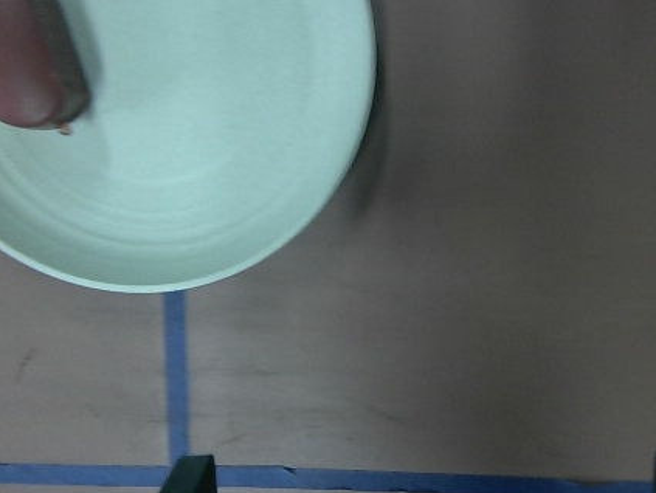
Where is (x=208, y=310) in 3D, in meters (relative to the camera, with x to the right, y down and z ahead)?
(-0.054, 0.029, 0.332)

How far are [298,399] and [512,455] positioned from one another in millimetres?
102

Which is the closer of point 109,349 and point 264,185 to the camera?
point 264,185

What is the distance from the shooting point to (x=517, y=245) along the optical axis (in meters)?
0.317

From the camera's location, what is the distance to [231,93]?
1.031 ft

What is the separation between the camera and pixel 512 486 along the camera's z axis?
33.3cm

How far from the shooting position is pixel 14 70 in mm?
282

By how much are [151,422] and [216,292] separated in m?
0.069

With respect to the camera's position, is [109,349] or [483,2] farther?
[109,349]

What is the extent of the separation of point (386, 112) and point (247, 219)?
0.253ft

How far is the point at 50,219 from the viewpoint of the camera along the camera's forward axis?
1.060ft

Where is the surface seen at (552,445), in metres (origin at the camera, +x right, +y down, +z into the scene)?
(0.104, 0.092, 0.329)

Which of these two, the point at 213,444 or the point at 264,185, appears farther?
the point at 213,444

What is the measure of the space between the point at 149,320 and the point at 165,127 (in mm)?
88

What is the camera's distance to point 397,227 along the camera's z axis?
12.61 inches

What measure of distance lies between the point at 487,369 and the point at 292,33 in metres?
0.174

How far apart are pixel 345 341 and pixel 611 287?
0.123 m

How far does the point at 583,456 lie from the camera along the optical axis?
1.079 feet

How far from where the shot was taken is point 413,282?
32.3cm

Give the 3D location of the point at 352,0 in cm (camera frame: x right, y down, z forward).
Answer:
(1.0, -10.1, 29.0)

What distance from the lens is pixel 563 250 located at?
1.037 ft
